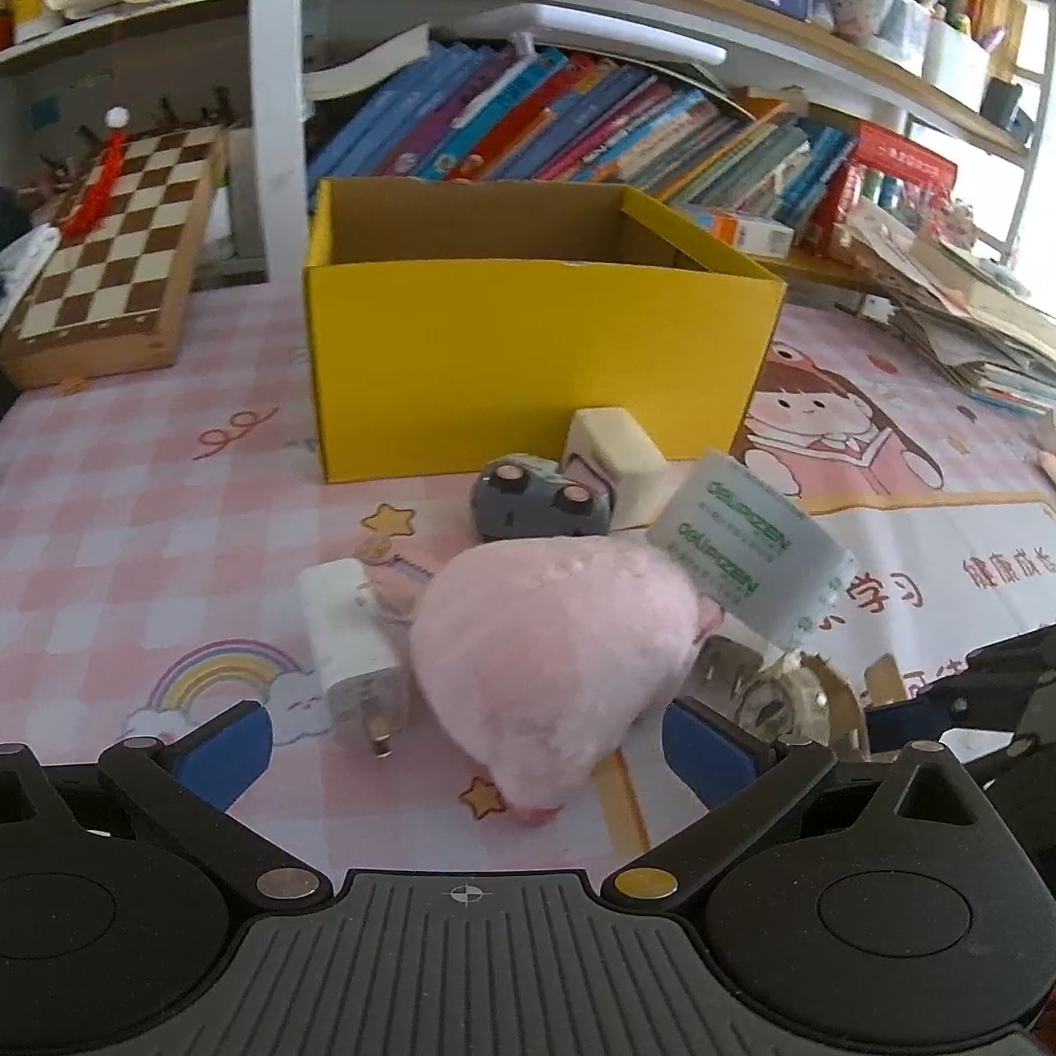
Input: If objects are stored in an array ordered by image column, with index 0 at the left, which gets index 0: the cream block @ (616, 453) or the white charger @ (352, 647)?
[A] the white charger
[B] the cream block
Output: [A] the white charger
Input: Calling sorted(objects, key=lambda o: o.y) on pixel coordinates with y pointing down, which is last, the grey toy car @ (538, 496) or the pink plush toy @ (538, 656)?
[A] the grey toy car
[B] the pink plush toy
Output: [B] the pink plush toy
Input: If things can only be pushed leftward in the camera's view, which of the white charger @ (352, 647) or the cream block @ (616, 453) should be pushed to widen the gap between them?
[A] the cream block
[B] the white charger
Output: [B] the white charger
